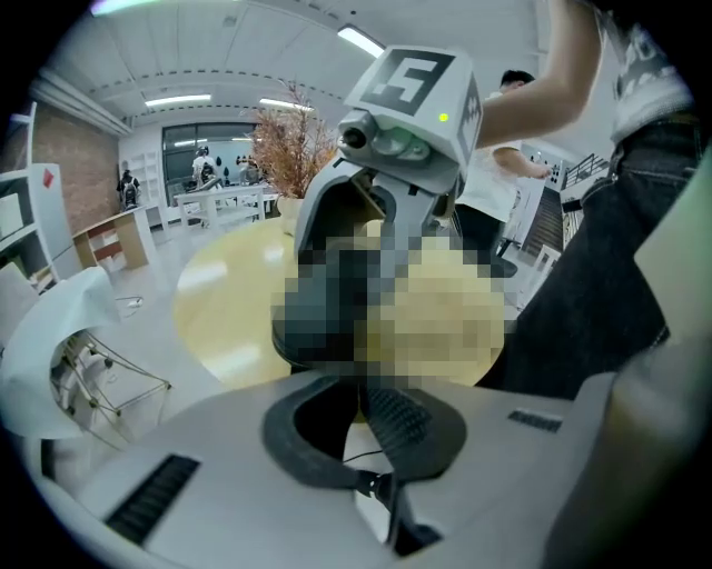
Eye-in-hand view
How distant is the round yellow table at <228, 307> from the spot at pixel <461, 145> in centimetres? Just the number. 24.0
